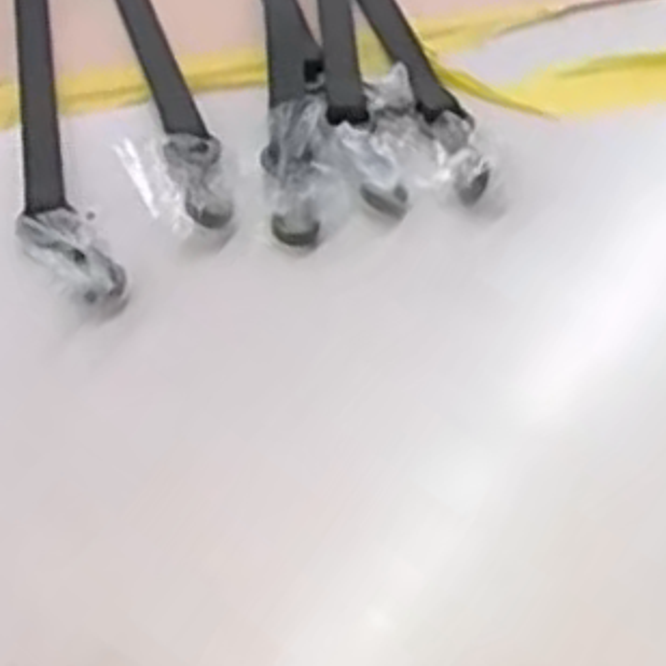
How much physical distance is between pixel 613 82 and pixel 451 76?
0.073 metres

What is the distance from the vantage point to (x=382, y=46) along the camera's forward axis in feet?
1.884

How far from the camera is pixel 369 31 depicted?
579 millimetres

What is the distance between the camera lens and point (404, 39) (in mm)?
581

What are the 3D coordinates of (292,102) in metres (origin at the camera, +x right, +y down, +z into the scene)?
(-0.017, -0.095, 0.540)

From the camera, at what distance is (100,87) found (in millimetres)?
555

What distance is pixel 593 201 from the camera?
527 mm

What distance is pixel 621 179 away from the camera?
0.536 meters

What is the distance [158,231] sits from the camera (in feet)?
1.634

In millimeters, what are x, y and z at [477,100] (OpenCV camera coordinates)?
(61, -99, 559)

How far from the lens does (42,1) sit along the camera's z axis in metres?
0.597

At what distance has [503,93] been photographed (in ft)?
1.864

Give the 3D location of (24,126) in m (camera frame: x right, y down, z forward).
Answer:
(-0.127, -0.085, 0.537)
